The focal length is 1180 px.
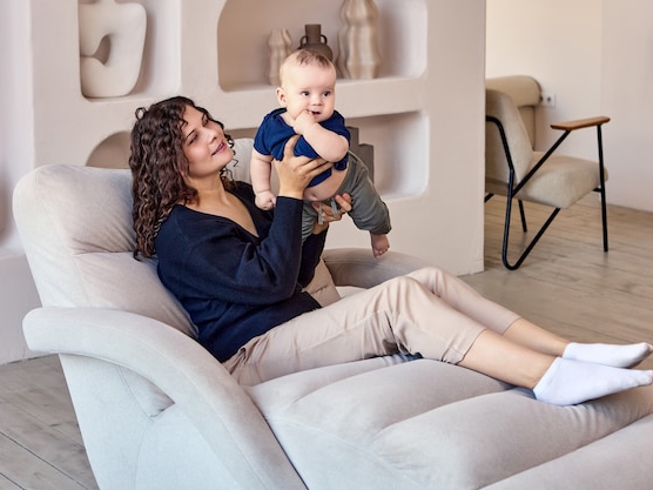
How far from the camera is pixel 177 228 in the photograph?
111 inches

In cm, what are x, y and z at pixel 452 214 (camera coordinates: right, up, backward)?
(56, 14, -527)

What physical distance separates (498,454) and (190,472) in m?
0.70

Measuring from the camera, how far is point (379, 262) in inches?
129

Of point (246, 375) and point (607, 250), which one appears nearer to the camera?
point (246, 375)

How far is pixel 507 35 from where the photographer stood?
7.47 m

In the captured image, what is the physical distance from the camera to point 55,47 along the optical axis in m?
3.99

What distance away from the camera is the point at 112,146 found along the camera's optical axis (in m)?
4.43

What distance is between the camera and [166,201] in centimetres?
284

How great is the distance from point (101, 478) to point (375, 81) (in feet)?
8.10

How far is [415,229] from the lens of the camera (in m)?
5.15

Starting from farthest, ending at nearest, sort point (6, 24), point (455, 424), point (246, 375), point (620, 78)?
1. point (620, 78)
2. point (6, 24)
3. point (246, 375)
4. point (455, 424)

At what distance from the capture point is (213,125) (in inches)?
116

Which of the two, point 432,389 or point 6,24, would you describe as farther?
point 6,24

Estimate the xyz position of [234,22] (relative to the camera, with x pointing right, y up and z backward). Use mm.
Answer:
(-375, 903, -4808)

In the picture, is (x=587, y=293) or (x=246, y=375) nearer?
(x=246, y=375)

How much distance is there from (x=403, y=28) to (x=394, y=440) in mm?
3113

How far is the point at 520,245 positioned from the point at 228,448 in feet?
11.9

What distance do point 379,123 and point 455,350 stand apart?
107 inches

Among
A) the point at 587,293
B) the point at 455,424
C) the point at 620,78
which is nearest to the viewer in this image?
the point at 455,424

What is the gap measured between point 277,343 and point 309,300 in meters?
0.22

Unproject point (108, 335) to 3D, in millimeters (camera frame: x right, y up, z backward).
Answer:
(-474, -197, -2573)

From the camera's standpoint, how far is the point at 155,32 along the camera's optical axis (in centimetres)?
437
